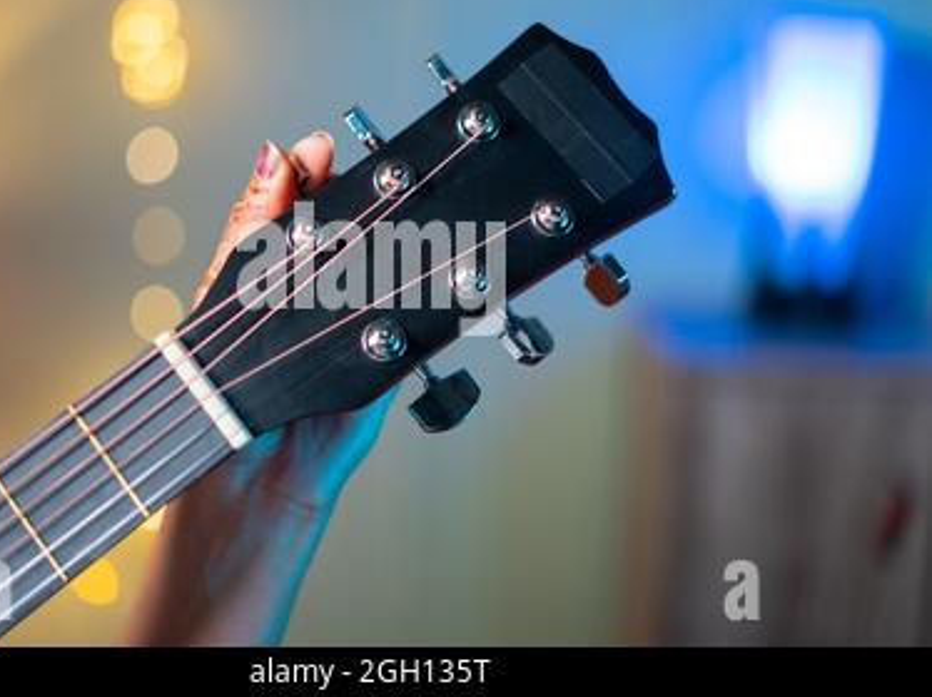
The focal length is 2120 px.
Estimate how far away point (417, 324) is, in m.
0.70
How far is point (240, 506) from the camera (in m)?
0.86
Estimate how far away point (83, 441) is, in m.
0.74
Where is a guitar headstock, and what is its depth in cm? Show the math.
Position in the image: (432, 240)
Opposite edges: (223, 389), (631, 105)
Span in the image = sqrt((631 - 223)**2 + (389 - 105)**2) = 497 px
Real span ~ 16.6 cm
Depth = focal length * real span / span in the image = 2120 * 16.6 / 497 = 70.8 cm
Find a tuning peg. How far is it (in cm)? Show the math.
Position in the image: (444, 399)
Opposite edges: (414, 419), (474, 379)
Span in the image = sqrt((474 - 414)**2 + (419 - 379)**2) = 72 px
Real span ~ 2.4 cm
Depth = focal length * real span / span in the image = 2120 * 2.4 / 72 = 70.7 cm
